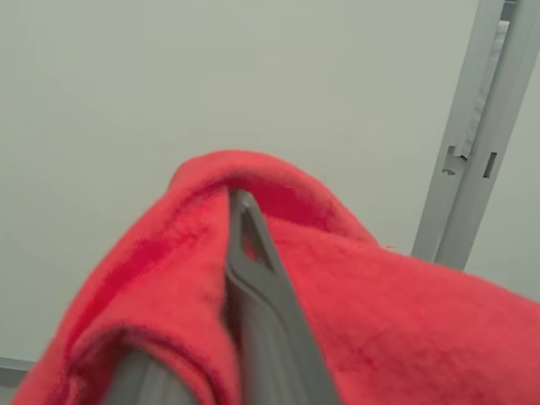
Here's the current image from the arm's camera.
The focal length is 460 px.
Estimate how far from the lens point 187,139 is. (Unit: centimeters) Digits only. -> 58.8
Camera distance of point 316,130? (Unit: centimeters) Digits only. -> 59.9
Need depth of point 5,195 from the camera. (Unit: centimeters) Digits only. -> 59.5
